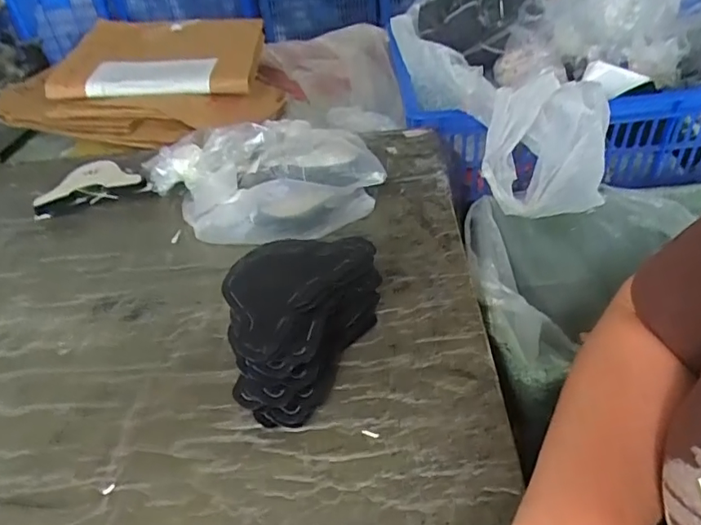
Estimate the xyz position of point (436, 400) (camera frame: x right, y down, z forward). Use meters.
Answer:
(0.067, 0.109, 0.419)

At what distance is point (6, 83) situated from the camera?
99.3 centimetres

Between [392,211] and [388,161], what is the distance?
13.0cm

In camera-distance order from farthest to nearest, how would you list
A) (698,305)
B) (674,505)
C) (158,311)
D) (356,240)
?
(158,311) > (356,240) > (698,305) > (674,505)

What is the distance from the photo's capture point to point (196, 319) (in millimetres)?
524

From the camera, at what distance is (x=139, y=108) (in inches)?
32.78

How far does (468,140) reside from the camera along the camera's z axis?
802 millimetres

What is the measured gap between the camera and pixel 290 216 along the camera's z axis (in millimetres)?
607

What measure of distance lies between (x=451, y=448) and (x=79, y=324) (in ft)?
1.259

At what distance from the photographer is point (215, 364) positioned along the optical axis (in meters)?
0.474

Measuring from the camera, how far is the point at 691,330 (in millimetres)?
311

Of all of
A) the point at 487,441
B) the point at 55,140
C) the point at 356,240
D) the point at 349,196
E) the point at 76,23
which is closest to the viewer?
the point at 487,441

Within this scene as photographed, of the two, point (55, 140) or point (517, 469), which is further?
point (55, 140)

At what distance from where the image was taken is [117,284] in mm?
577

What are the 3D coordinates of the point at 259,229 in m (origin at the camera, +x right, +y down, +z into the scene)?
(-0.098, -0.035, 0.571)

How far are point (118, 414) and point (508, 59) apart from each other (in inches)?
31.06

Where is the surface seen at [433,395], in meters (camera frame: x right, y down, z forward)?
(0.066, 0.106, 0.422)

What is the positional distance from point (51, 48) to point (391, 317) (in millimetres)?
2332

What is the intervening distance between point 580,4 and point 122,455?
935mm

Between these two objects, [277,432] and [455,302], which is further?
[455,302]

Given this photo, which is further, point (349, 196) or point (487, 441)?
point (349, 196)

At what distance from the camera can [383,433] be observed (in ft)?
1.325

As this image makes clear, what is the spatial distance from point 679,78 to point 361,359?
2.344 ft
